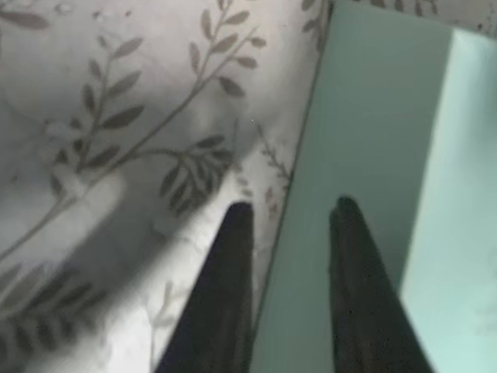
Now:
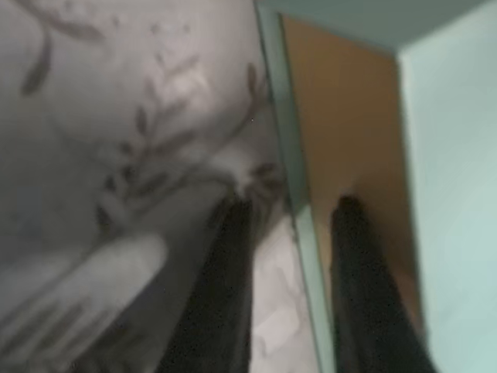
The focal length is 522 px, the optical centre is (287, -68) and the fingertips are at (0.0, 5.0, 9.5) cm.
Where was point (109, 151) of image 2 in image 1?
[60, 127]
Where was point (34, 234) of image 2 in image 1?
out of view
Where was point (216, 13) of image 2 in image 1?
out of view
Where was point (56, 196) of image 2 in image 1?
[11, 168]
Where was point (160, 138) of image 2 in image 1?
[108, 114]
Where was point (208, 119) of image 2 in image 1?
[154, 95]
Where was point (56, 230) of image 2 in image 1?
[13, 199]
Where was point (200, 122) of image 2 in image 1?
[146, 99]
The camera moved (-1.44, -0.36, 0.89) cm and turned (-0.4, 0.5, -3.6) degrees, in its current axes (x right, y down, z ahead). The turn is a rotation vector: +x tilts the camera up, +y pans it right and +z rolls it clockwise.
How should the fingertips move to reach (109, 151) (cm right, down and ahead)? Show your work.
Match in image 1: (60, 127)
Lens distortion: small
With the camera's turn undone = (60, 127) rotated by (0.4, -0.5, 3.6) degrees = (43, 109)
Parallax in x = 43 - 109 = -66 px
Pixels from centre = 43 - 287 = -244 px
Depth = (focal length * move right - pixels from centre * move ahead) / parallax = (522 * (-1.44) - (-244) * 0.89) / (-66) = (-751.68 - (-217.16)) / (-66) = -534.52 / (-66) = 8.1 cm
Right of the camera ~ -2.8 cm
Down from the camera ~ 3.2 cm
Offset = (right, down, depth) - fingertips = (-2.8, 3.2, 8.1) - (0.0, 5.0, 9.5) = (-2.8, -1.8, -1.4) cm
Between the fingers? no
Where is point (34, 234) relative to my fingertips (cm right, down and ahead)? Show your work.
Match in image 1: out of view, so can't triangulate
Estimated depth ~ 7.7 cm
Right of the camera ~ -3.7 cm
Down from the camera ~ 4.2 cm
Offset = (right, down, depth) - fingertips = (-3.7, 4.2, 7.7) - (0.0, 5.0, 9.5) = (-3.7, -0.8, -1.8) cm
Between the fingers? maybe
